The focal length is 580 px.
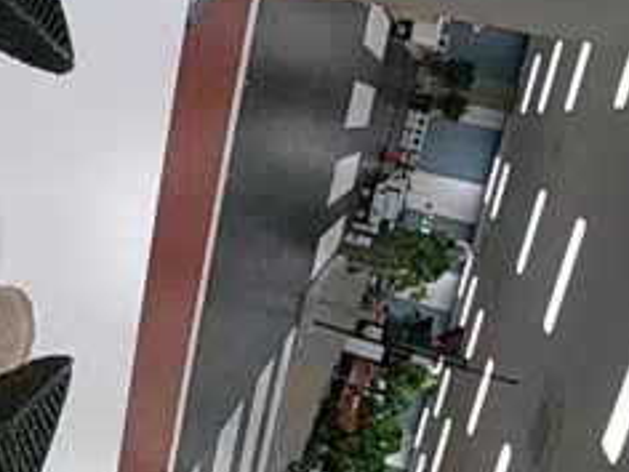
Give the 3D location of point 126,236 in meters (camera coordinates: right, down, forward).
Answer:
(-0.164, 0.000, 0.501)

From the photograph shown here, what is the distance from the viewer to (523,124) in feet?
38.898

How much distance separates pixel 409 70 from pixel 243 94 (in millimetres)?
9924

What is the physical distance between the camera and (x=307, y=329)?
702.5 centimetres

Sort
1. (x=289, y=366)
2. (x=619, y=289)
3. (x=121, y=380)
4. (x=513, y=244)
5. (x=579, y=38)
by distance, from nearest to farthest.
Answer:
(x=121, y=380)
(x=579, y=38)
(x=619, y=289)
(x=289, y=366)
(x=513, y=244)

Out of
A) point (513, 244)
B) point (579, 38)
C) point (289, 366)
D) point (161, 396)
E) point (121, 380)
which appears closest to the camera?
point (121, 380)

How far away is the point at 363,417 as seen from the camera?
38.927ft

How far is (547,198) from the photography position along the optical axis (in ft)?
26.632

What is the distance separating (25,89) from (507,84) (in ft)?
50.011

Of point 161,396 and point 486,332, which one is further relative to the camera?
point 486,332

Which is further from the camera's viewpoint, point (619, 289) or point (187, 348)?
point (619, 289)

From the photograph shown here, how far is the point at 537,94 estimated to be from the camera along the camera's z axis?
438.56 inches

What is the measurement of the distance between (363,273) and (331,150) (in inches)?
163.76

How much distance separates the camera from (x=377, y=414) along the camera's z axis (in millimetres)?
11846

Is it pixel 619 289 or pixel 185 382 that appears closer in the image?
pixel 185 382

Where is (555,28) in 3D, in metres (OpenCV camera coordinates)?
(0.967, -0.836, 2.301)

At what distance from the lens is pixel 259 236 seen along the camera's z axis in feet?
13.980

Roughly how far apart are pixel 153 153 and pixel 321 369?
9382 millimetres

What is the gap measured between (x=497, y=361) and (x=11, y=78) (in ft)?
29.970

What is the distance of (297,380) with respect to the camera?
766.6 centimetres

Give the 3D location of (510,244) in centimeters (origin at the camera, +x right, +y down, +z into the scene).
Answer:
(330.0, 12.9, 984.0)

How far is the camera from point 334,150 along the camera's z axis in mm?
6375

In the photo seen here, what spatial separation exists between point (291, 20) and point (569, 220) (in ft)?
14.600
